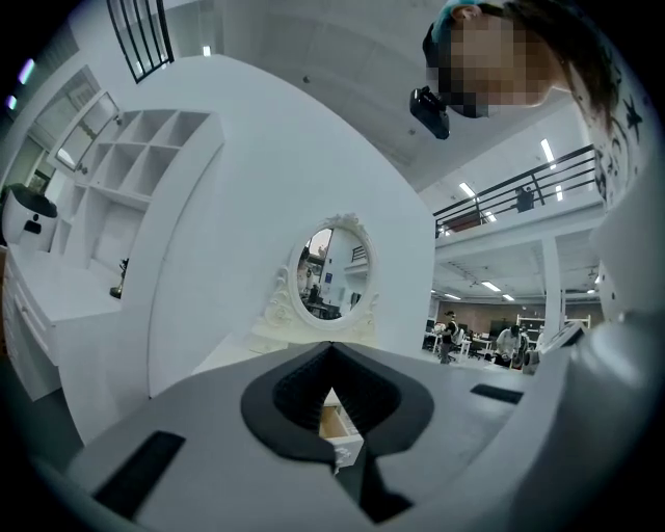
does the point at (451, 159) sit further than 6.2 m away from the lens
no
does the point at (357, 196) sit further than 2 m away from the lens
no
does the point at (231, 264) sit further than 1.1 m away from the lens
no
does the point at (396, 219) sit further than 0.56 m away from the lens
yes
